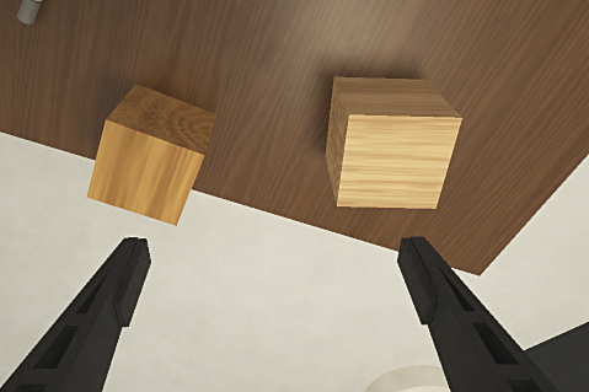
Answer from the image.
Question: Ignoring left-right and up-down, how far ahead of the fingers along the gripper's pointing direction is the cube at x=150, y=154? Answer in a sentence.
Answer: The approach depth from the fingertips to the cube at x=150, y=154 is about 8.3 cm.

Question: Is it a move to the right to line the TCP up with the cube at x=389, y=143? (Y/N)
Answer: Y

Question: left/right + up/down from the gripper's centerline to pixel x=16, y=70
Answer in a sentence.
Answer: The lateral and vertical move bringing the gripper in line with pixel x=16, y=70 is 13.3 cm left and 0.7 cm up.

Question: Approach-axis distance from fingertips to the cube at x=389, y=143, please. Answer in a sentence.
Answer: The approach depth from the fingertips to the cube at x=389, y=143 is about 7.9 cm.

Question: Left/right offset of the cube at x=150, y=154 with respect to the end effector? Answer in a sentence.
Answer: With respect to the gripper tips, the lateral displacement of the cube at x=150, y=154 is 5.6 cm left.

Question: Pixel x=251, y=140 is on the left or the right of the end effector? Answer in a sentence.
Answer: With respect to the fingers, pixel x=251, y=140 is located on the left.

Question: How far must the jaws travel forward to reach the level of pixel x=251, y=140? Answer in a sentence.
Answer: Depth-wise, along the approach, pixel x=251, y=140 lies in front of the fingers by 12.9 cm.

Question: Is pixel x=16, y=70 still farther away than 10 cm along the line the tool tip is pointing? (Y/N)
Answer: Y

